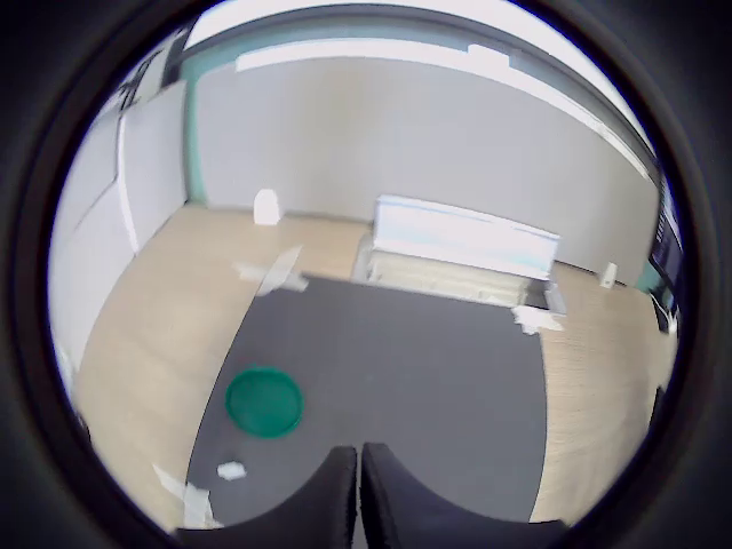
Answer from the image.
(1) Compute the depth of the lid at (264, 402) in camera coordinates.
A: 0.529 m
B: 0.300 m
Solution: B
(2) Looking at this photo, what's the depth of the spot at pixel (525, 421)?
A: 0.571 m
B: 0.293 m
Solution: B
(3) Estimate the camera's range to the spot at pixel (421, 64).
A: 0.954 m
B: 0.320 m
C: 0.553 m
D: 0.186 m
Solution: B
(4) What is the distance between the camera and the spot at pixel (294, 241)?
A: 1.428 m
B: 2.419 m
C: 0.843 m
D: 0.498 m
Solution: D
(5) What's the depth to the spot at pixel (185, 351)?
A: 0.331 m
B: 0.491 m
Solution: A
